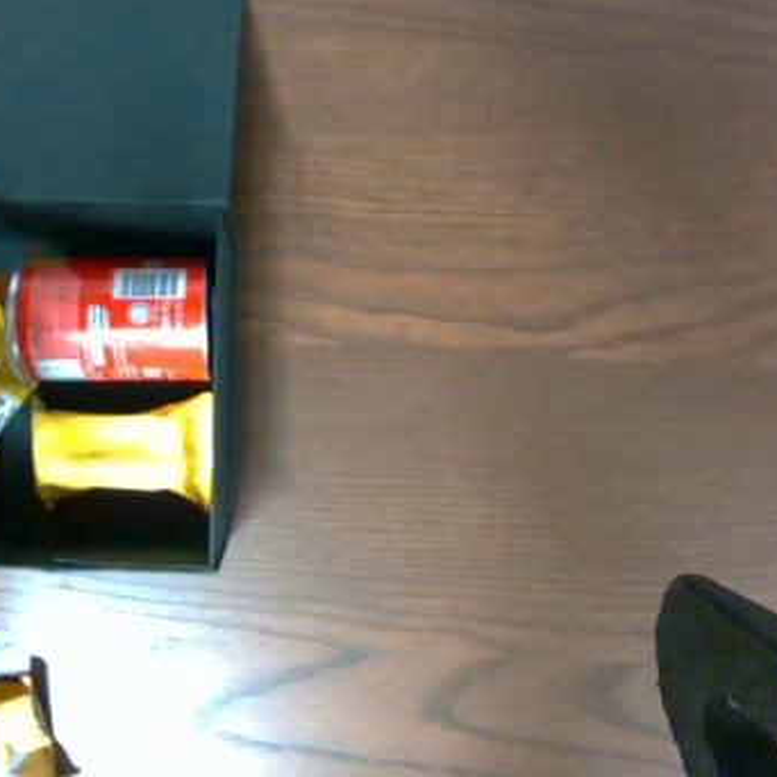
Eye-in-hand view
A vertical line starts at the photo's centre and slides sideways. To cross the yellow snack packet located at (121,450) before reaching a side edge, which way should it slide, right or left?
left
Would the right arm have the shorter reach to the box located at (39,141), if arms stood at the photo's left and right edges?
no
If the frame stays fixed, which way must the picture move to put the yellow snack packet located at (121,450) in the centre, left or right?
right
